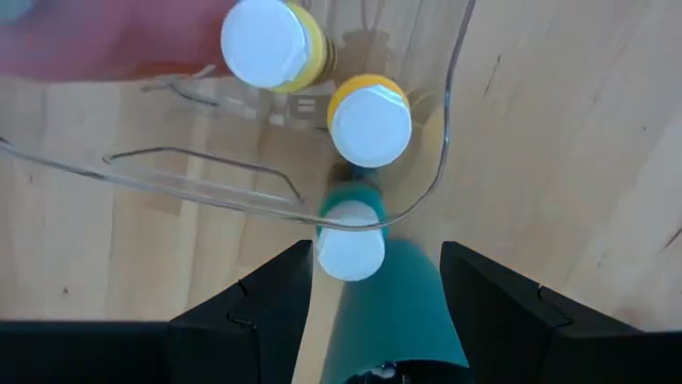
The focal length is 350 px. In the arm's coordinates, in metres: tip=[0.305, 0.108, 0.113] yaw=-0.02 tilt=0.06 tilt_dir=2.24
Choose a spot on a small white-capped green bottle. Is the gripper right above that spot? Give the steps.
Small white-capped green bottle: at (350, 249)
Where the gripper would land: (373, 225)
Gap right in the picture ≈ -0.009 m
Gap up in the picture ≈ -0.009 m
Picture right, in the arm's axes = (cos(yaw), sin(yaw)) = (cos(-0.02), sin(-0.02)) = (1.000, -0.020)
Picture up, in the arm's axes = (-sin(yaw), cos(yaw)) = (0.020, 1.000)
Move = gap right * picture right + gap up * picture up = -0.009 * (1.000, -0.020) + (-0.009) * (0.020, 1.000) = (-0.009, -0.009) m
Target = tip + move = (0.305, 0.108) + (-0.009, -0.009) = (0.296, 0.099) m
Distance to move = sqrt((-0.009)^2 + (-0.009)^2) = 0.013 m
Lined up (within 0.02 m)? 0.013 < 0.02, so yes
